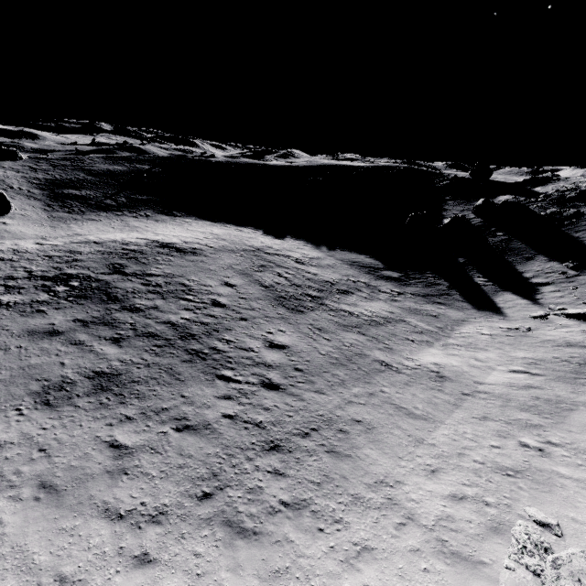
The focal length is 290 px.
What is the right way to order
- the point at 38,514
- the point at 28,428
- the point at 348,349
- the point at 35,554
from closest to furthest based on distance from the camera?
1. the point at 35,554
2. the point at 38,514
3. the point at 28,428
4. the point at 348,349

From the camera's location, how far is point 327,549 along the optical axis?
7.99 meters

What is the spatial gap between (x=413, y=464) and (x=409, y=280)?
19.6 meters

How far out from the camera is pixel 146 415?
11570mm

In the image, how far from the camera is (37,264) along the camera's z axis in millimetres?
22188

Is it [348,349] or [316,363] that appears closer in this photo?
[316,363]

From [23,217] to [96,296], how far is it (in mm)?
22784

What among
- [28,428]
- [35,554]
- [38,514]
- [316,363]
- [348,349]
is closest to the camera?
[35,554]

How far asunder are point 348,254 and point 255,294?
50.0 feet

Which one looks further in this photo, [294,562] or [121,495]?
[121,495]

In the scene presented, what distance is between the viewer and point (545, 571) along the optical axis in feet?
23.9

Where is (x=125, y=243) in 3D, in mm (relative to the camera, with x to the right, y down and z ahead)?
(-16138, -4819, 28297)

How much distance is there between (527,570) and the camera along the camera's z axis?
7355mm

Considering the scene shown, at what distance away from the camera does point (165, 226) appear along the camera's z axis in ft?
118

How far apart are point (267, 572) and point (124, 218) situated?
1580 inches

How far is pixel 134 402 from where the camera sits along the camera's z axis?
476 inches

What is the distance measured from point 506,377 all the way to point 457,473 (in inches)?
301

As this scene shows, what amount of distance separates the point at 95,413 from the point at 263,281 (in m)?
14.5

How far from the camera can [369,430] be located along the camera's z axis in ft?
39.5

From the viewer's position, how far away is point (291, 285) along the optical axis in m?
23.8

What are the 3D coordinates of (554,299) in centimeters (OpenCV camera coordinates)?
(1913, 50, 2144)

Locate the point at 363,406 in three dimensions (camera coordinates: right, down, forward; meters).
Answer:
(3.17, 5.15, 13.24)
